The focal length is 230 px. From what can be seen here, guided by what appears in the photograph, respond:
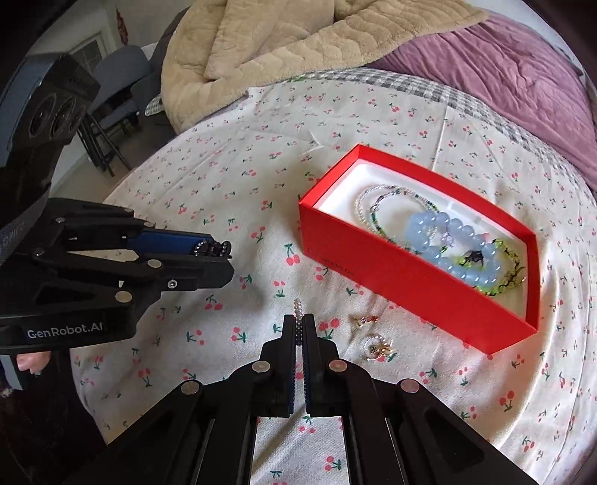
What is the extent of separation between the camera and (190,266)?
0.106 m

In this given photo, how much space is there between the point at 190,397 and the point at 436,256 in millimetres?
142

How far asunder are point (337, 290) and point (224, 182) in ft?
0.598

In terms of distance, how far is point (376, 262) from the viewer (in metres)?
0.135

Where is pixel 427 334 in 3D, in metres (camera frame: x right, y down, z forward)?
(0.089, 0.050, 0.138)

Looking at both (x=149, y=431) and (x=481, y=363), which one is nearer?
(x=149, y=431)

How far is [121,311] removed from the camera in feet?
0.196

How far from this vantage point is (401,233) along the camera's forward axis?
0.473 feet

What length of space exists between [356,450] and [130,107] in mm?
1519

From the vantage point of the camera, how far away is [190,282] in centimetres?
10.5

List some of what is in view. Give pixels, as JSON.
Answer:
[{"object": "small pearl ring", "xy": [297, 310]}]

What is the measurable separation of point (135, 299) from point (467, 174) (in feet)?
1.071

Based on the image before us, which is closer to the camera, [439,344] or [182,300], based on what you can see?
[439,344]

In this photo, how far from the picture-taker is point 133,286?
0.248 feet

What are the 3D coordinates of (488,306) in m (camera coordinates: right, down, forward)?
(0.106, 0.024, 0.095)

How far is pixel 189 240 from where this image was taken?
0.131 meters

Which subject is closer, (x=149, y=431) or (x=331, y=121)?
(x=149, y=431)

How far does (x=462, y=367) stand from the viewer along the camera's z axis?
12.0 centimetres
